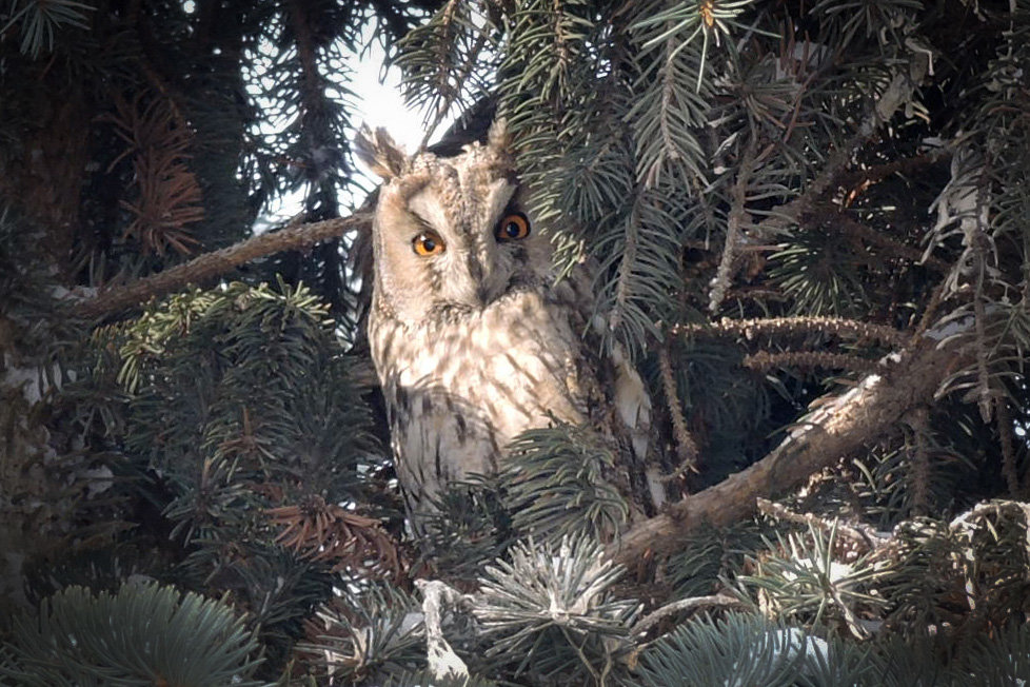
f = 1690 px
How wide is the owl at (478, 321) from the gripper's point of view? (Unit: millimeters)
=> 114 mm
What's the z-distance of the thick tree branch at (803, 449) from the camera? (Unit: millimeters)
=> 718 mm
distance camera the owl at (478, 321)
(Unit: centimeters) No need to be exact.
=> 86 cm
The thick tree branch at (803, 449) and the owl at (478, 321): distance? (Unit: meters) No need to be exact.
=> 0.21 m
